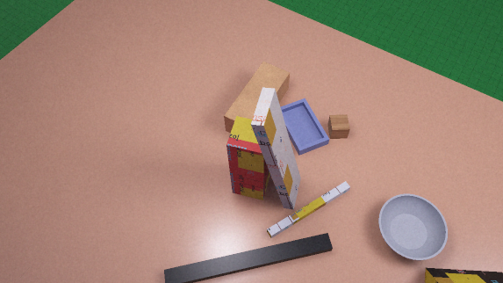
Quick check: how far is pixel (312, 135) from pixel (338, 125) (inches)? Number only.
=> 2.1
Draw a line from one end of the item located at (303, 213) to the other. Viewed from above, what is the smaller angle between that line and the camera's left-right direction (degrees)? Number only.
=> 31
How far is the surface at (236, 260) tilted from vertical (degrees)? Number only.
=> 90
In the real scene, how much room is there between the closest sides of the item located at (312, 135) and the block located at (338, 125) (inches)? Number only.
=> 0.3
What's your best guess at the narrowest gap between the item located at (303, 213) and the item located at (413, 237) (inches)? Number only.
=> 2.5
